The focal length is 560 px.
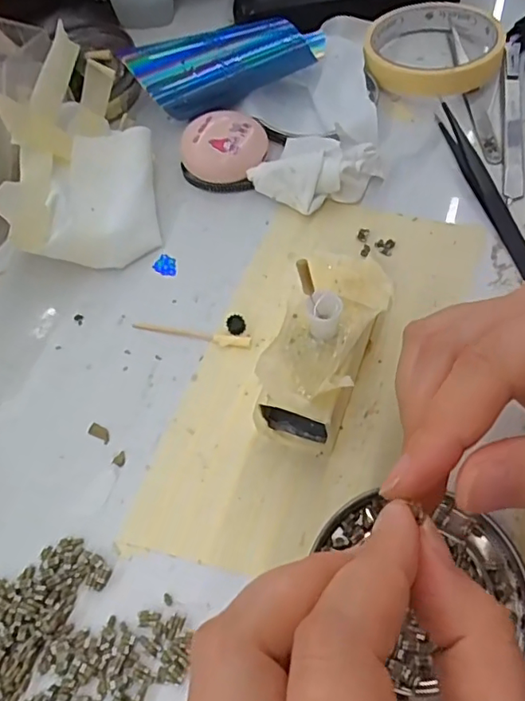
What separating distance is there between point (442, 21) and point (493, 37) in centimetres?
4.9

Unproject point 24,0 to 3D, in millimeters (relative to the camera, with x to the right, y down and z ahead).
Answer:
(-177, -262, 429)

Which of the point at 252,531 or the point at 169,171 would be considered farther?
the point at 169,171

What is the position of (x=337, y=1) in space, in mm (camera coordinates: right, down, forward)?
(51, -236, 369)

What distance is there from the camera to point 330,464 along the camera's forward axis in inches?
9.14

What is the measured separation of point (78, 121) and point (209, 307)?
12.9cm

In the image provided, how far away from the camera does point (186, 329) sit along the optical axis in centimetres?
27.4

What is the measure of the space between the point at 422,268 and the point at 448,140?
101 mm

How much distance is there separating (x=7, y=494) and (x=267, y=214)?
183 mm

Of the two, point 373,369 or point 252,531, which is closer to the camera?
point 252,531

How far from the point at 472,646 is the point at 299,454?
0.398 feet

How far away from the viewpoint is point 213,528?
0.226 meters

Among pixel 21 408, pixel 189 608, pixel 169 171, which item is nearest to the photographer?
pixel 189 608

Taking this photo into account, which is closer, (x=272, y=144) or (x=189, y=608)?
(x=189, y=608)

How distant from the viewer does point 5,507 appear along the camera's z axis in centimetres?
24.0

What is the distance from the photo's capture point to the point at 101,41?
373mm

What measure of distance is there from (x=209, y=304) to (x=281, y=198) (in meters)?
0.073

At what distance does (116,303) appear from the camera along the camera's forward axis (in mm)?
287

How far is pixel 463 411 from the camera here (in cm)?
14.2

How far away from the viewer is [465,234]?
28.3 cm

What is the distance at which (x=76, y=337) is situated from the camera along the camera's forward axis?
28.0cm

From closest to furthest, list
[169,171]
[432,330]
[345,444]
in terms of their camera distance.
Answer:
[432,330] → [345,444] → [169,171]

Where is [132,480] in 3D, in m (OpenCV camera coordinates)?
(-0.054, 0.054, 0.241)
